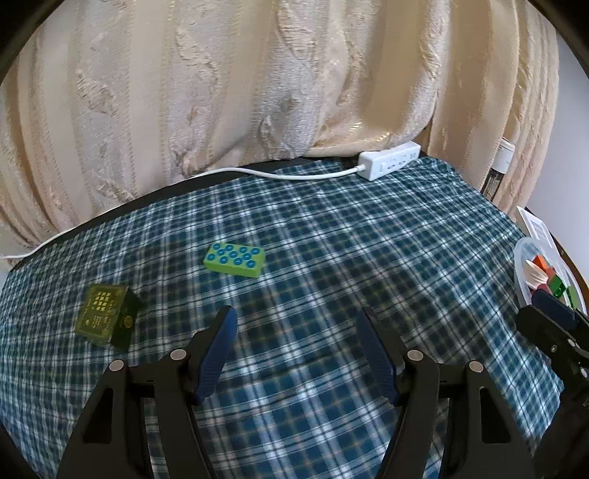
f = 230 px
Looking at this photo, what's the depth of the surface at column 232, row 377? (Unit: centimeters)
16.0 centimeters

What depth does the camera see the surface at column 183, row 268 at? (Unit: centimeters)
23.9 centimeters

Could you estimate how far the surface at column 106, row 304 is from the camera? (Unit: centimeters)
16.6 centimeters

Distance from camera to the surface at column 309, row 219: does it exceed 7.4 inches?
yes

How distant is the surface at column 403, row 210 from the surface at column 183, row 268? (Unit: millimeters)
307 millimeters

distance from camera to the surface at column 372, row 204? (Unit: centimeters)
31.7 centimeters

